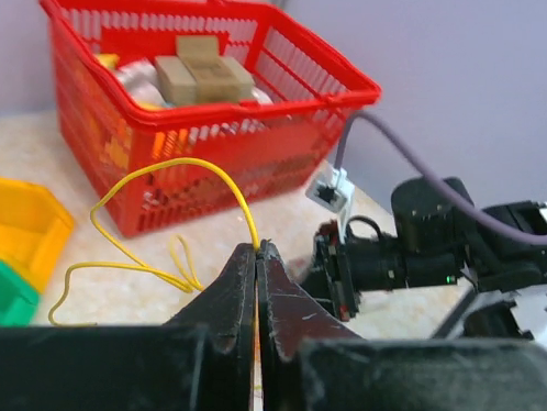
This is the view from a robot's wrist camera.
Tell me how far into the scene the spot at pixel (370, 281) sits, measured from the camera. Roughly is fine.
46 cm
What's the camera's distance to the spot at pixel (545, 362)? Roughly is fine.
3 cm
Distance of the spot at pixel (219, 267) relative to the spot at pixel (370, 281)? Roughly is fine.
25 cm
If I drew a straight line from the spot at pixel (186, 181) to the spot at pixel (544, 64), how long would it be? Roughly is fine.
60 cm
